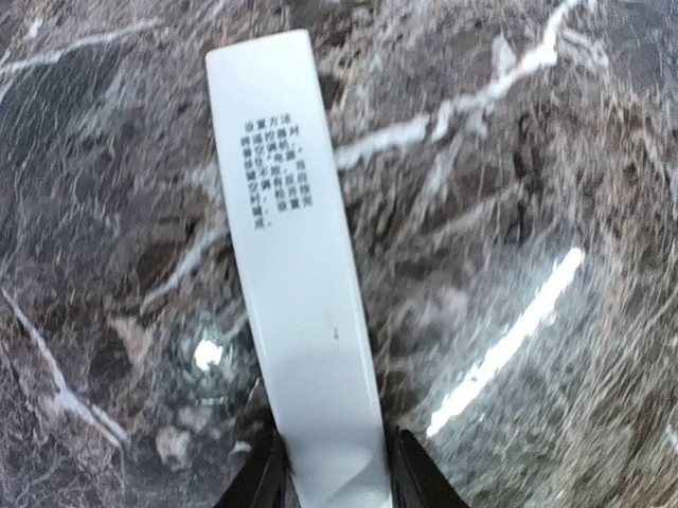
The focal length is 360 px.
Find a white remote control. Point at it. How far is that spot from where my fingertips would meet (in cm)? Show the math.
Where the fingertips would meet: at (338, 447), depth ≈ 9.2 cm
White remote control: at (273, 143), depth ≈ 8.6 cm
Forward = object depth − fingertip depth = 8.6 − 9.2 = -0.6 cm
Right of the fingertips ≈ -1.6 cm
Down from the fingertips ≈ -8.2 cm
Distance = √(forward² + right² + down²) = √((-0.6)² + (-1.6)² + (-8.2)²) = 8.4 cm
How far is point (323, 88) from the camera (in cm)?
9.0
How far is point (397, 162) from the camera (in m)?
0.09
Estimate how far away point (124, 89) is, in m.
0.09
